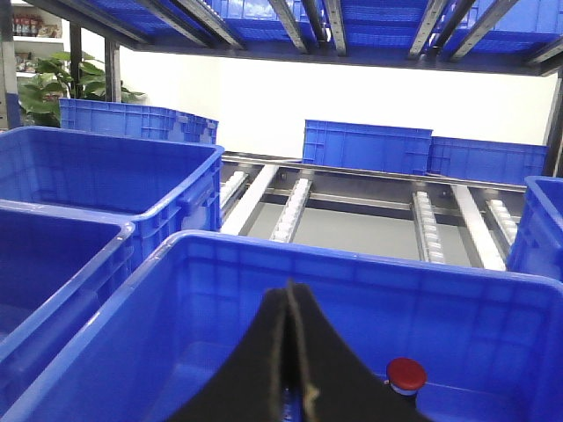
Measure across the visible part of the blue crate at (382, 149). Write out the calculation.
True size ≈ 41.5 cm
Opposite edges: (304, 141), (427, 152)
Size in the image = √((427 - 304)² + (152 - 141)²) = 123 px
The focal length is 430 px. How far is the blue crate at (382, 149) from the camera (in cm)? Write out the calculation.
Distance = focal length × true size / size in the image = 430 × 41.5 / 123 = 145.1 cm
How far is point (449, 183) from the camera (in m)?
1.112
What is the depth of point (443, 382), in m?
0.514
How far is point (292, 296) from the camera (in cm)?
10.6
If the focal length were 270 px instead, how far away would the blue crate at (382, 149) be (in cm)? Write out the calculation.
Distance = focal length × true size / size in the image = 270 × 41.5 / 123 = 91.1 cm
